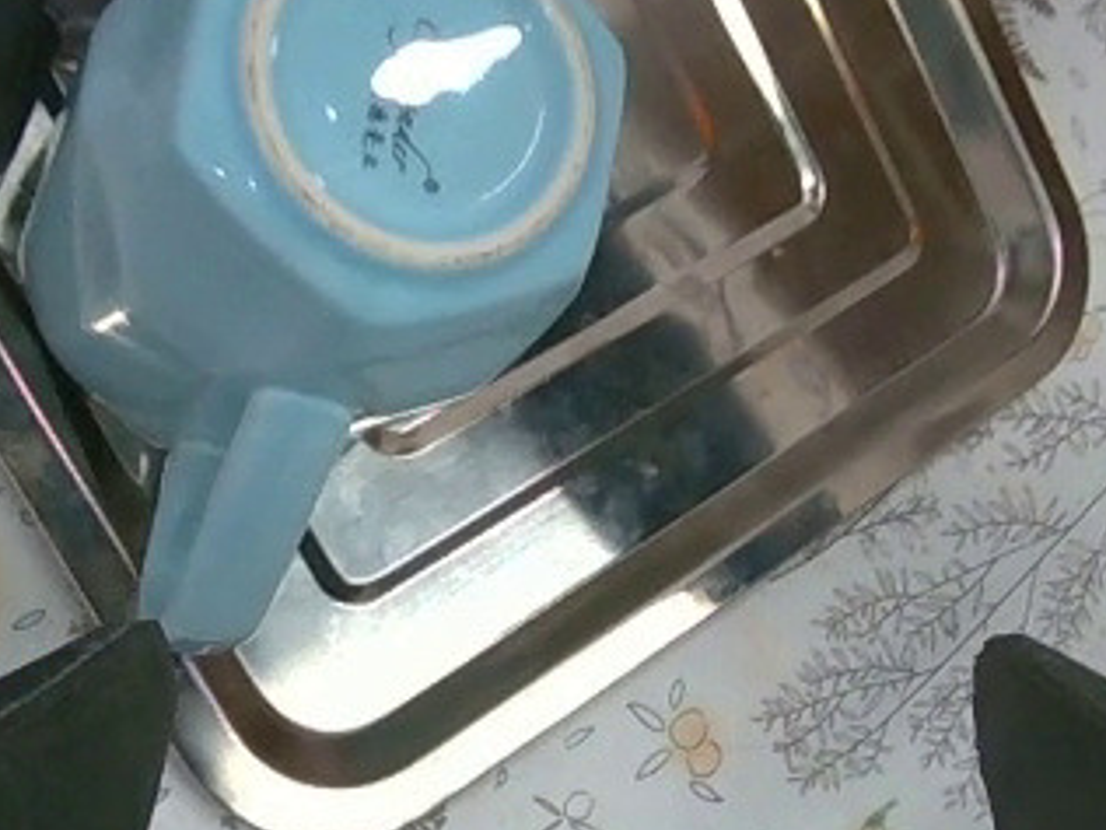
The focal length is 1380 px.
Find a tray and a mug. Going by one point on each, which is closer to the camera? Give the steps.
Tray: at (838, 267), depth ≈ 33.5 cm
Mug: at (323, 183), depth ≈ 16.6 cm
Compare the depths: 16.6 < 33.5
Answer: mug
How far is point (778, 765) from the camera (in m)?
0.323
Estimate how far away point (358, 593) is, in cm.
28.1
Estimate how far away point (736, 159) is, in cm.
32.4
